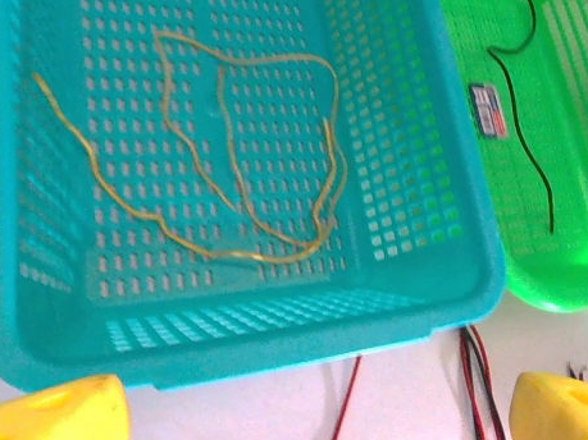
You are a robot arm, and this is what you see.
> If the arm reached for the image centre instead of the teal basket at pixel (83, 290), which way would it need to shift to reach the teal basket at pixel (83, 290), left or right?
Left
> To get the small printed tag at pixel (487, 105) closer to the gripper, should someone slide it left or right in the camera image?
Left
> Which side should I shove the teal basket at pixel (83, 290) from, left or right, so it slides out of the frame across the closer side edge?
Right
